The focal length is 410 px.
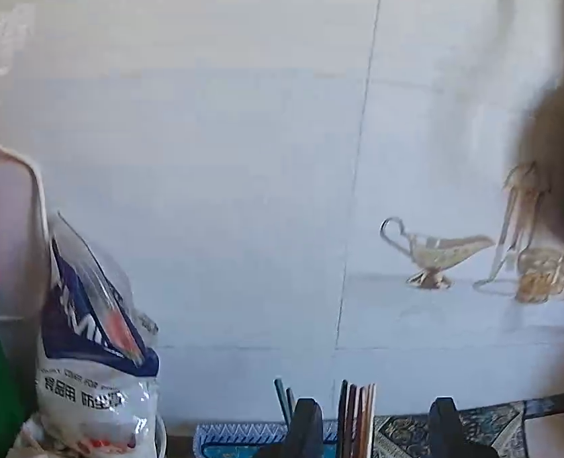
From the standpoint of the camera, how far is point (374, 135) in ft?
1.28

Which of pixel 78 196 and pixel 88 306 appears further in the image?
pixel 78 196

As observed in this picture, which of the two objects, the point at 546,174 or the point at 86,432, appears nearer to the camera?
the point at 86,432

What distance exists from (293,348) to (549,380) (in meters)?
0.39

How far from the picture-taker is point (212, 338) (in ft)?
1.50

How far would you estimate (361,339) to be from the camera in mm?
460

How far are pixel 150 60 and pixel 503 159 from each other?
14.72 inches

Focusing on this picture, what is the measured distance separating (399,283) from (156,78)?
335 mm

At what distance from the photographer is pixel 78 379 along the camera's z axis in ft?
1.13

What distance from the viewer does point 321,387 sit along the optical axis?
480mm

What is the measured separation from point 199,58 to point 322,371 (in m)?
0.37

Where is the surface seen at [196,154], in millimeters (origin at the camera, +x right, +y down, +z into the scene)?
(-85, -74, 395)

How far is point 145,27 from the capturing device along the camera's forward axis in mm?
355

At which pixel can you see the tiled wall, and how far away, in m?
[258, 157], 0.397 m

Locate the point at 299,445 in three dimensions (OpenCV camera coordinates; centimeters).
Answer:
(0.3, 5.2, 9.0)

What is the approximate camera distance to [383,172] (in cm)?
40.1

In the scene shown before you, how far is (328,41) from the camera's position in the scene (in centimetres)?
36.2

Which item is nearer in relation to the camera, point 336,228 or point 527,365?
point 336,228
